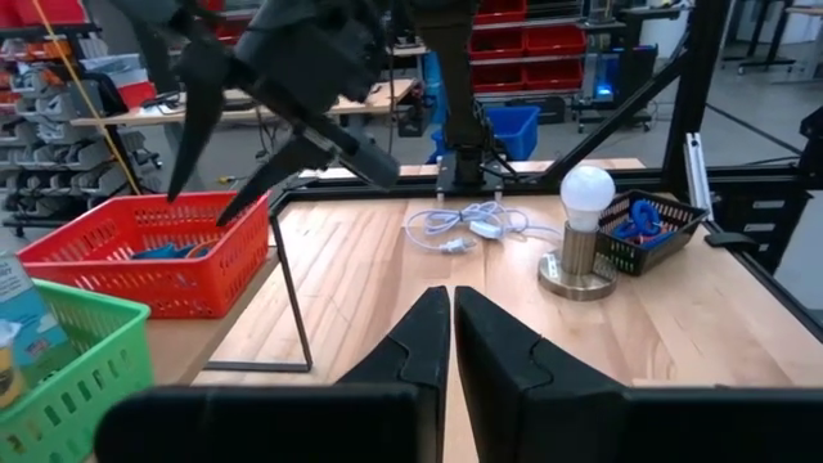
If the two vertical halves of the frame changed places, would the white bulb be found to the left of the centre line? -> yes
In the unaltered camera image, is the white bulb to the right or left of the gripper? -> right
